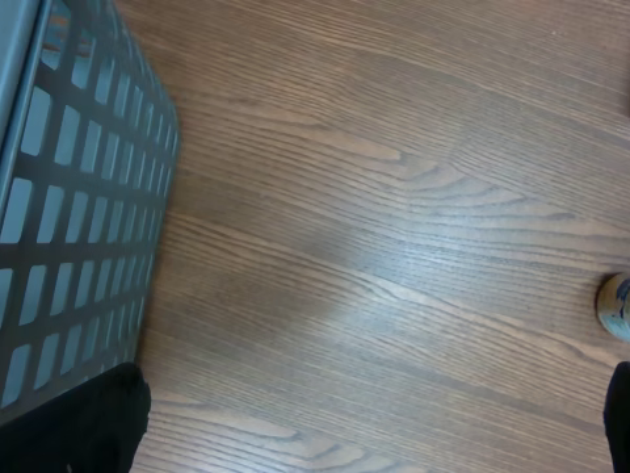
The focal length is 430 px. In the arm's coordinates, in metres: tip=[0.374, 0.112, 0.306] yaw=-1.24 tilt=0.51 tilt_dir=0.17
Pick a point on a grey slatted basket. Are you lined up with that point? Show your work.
Grey slatted basket: pixel (58, 137)
Spot straight below the gripper: (325, 288)
Offset right in the image ~ -0.116 m
Offset up in the image ~ 0.078 m
Image right, in the arm's axes = (cos(yaw), sin(yaw)) = (cos(-1.24), sin(-1.24)) = (0.325, -0.946)
Image up, in the arm's axes = (-sin(yaw), cos(yaw)) = (0.946, 0.325)
Move = offset right * image right + offset up * image up = -0.116 * (0.325, -0.946) + 0.078 * (0.946, 0.325) = (0.036, 0.135) m
Target = tip + move = (0.374, 0.112) + (0.036, 0.135) = (0.410, 0.247) m
Length of the move = sqrt(0.036**2 + 0.135**2) = 0.140 m
Lined up (within 0.02 m)? 0.140 >= 0.02, so no
